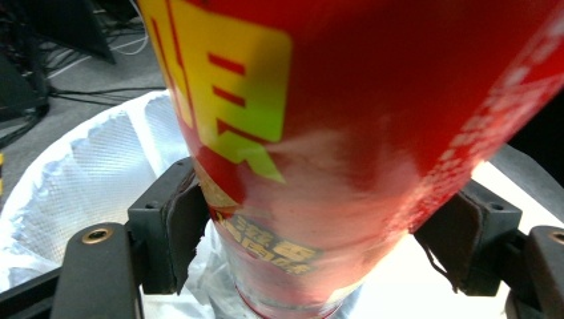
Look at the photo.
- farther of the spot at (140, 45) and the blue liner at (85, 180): The spot at (140, 45).
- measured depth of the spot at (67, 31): 1.5 meters.
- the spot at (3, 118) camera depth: 1.3 meters.
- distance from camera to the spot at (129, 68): 1.6 meters.
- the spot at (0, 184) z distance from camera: 1.1 meters.
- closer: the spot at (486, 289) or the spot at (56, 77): The spot at (486, 289).
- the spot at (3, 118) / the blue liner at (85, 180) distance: 1.6 meters.
